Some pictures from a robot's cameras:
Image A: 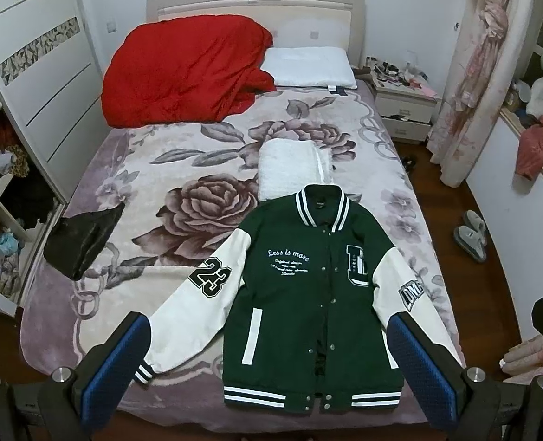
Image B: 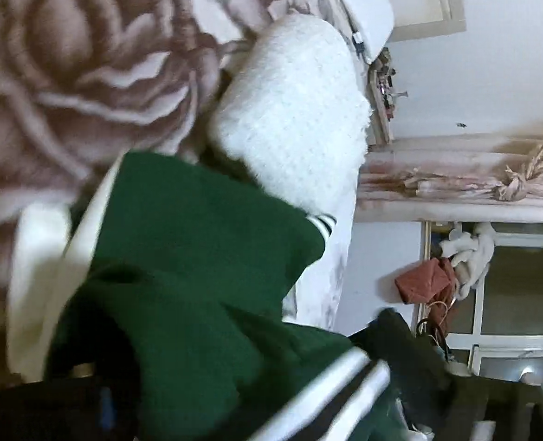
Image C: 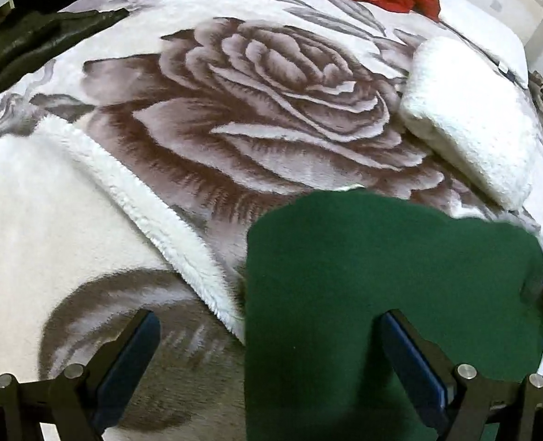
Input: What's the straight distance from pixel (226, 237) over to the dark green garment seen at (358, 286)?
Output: 129 millimetres
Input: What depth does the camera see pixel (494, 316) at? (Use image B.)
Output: 1458 millimetres
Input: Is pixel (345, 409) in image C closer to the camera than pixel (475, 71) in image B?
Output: Yes
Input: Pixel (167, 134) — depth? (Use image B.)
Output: 223 millimetres
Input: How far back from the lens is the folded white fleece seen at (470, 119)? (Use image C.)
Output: 287 millimetres
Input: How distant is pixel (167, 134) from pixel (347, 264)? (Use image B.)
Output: 1383 millimetres
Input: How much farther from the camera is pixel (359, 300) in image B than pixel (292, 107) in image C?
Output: 1047 millimetres
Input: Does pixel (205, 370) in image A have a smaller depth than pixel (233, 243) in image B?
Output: No
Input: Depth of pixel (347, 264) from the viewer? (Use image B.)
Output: 1479 millimetres
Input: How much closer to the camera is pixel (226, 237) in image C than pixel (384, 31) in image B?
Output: 698 millimetres
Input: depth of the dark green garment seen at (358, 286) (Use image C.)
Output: 122 millimetres
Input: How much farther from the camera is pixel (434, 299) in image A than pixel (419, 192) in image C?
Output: 417 millimetres
